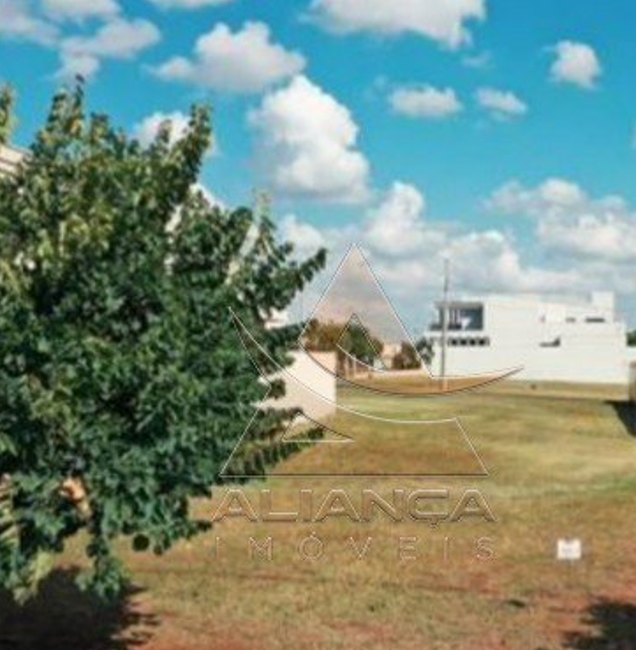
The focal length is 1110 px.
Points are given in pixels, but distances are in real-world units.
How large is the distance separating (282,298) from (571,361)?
71.5m

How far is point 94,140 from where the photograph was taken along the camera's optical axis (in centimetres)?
620

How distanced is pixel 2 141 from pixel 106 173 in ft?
2.55

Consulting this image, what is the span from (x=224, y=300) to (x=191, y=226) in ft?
1.55

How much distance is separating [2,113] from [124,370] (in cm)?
173

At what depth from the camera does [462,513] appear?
14.6 m

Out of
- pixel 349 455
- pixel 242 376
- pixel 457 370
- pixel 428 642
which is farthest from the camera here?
pixel 457 370

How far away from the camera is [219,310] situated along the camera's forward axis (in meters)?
6.36

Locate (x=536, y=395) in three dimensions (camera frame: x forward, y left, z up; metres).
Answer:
(45.89, -9.09, -2.93)

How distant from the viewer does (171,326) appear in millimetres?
5752

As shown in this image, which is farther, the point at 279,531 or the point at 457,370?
the point at 457,370

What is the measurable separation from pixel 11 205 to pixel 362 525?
855cm

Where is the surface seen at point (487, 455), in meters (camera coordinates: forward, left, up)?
(22.32, -3.43, -2.64)

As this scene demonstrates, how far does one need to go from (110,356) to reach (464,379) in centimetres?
3698

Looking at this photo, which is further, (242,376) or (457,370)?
(457,370)

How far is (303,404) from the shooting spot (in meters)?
22.7

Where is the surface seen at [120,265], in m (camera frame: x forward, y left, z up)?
(5.88, 1.02, 0.31)

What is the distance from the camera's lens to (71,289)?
5855mm

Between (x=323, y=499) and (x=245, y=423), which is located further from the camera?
(x=323, y=499)

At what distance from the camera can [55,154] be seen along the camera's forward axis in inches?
244

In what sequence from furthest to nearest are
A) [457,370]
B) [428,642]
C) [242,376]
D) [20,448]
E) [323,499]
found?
[457,370]
[323,499]
[428,642]
[242,376]
[20,448]

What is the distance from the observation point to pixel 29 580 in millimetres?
5566

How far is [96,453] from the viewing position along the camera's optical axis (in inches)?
217
